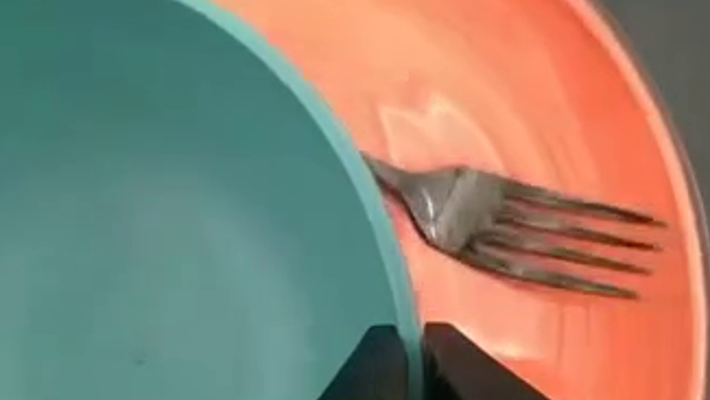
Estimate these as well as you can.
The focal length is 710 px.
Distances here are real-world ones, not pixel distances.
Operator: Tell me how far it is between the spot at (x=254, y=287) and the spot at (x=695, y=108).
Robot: Around 137mm, point to point.
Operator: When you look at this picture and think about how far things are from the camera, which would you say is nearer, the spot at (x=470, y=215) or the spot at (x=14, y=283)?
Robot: That's the spot at (x=14, y=283).
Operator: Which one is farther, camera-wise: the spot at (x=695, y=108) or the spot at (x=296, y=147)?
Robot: I'd go with the spot at (x=695, y=108).
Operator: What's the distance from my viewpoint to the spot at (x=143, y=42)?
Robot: About 132mm.
